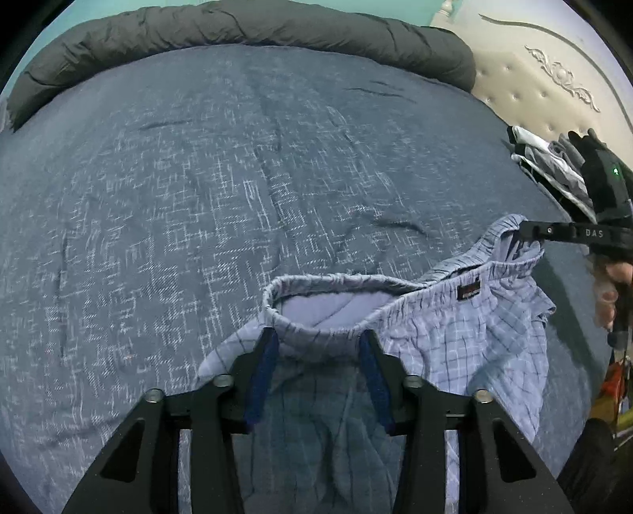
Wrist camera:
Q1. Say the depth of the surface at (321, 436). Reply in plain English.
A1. The depth of the surface at (321, 436) is 4.4 in.

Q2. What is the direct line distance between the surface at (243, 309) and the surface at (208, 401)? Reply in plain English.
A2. As the crow flies, the surface at (243, 309) to the surface at (208, 401) is 3.2 in.

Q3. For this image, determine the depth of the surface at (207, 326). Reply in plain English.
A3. The surface at (207, 326) lies at roughly 5.1 in from the camera.

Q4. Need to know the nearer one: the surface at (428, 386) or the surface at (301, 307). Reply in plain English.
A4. Between the surface at (301, 307) and the surface at (428, 386), the nearer to the camera turns out to be the surface at (428, 386).

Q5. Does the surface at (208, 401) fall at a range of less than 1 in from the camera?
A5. no

